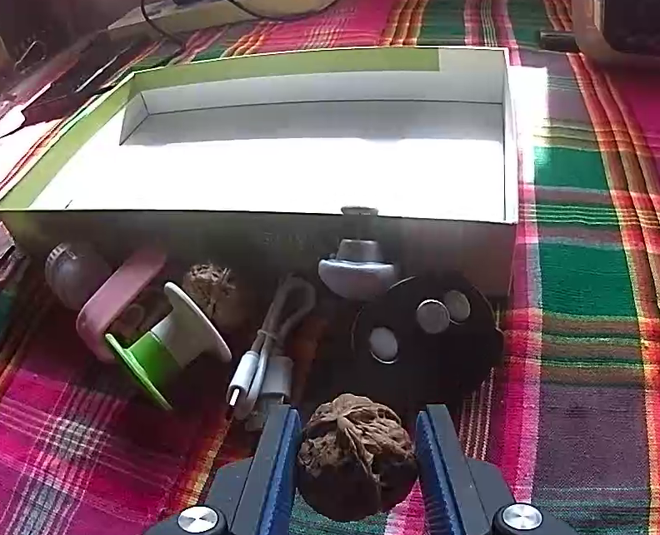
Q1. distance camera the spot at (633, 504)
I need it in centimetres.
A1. The spot at (633, 504) sits about 11.5 cm away.

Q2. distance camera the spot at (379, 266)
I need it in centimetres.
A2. The spot at (379, 266) sits about 15.8 cm away.

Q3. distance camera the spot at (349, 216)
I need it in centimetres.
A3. The spot at (349, 216) sits about 17.1 cm away.

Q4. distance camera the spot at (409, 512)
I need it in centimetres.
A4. The spot at (409, 512) sits about 13.2 cm away.

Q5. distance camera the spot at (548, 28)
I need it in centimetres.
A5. The spot at (548, 28) sits about 36.6 cm away.

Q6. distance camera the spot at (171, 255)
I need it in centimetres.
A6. The spot at (171, 255) sits about 19.2 cm away.

